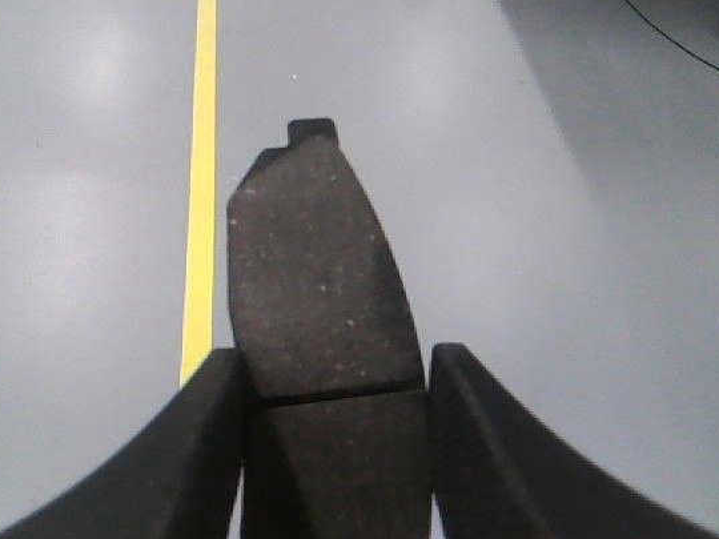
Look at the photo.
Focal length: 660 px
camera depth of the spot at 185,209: 1.42 m.
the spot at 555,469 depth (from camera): 0.08 m.
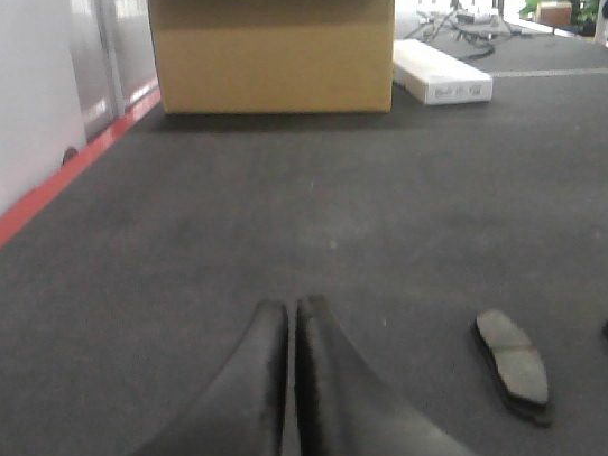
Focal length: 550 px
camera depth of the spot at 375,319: 0.47 m.
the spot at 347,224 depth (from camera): 0.63 m.
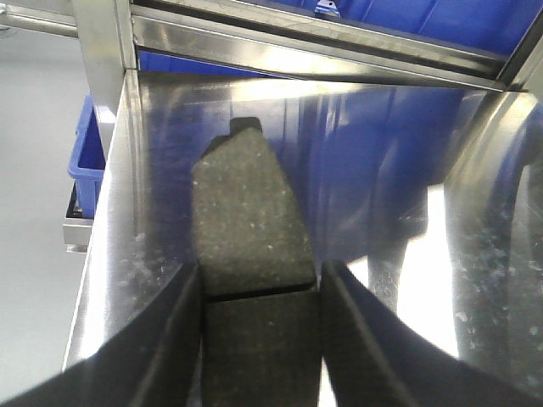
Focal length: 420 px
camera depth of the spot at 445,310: 0.37 m.
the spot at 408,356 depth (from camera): 0.07 m.
